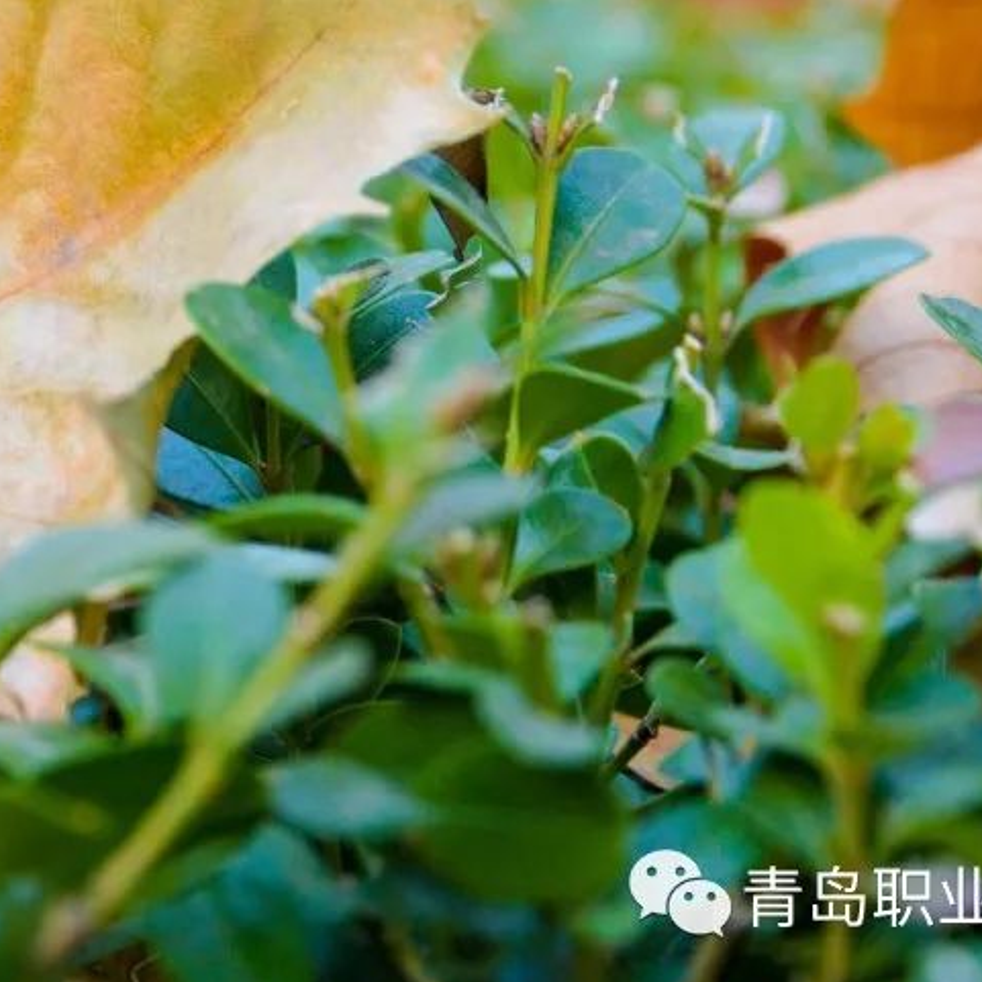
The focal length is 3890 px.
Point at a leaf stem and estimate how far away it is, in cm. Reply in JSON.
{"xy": [229, 733], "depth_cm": 38.2}
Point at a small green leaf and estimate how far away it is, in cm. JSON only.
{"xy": [78, 572], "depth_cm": 40.6}
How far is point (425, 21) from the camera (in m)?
0.448
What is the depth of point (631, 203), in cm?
49.6
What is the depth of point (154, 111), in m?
0.463
